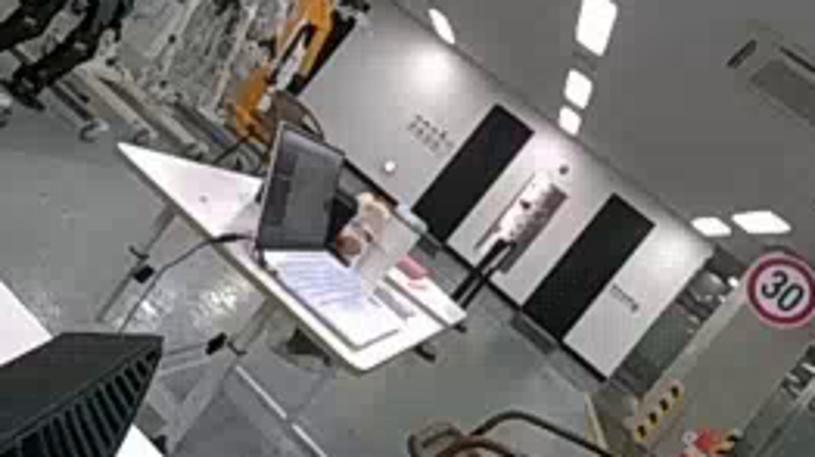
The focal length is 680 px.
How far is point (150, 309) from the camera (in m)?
2.449
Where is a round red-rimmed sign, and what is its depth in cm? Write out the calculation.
Position in the image: (785, 290)
Endpoints: (783, 256), (783, 327)
Apparent size = 327 - 256 = 71 px
True size: about 45.8 cm
Distance = focal length * true size / apparent size = 680 * 45.8 / 71 = 438.6 cm
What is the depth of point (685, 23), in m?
4.323
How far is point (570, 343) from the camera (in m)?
8.663
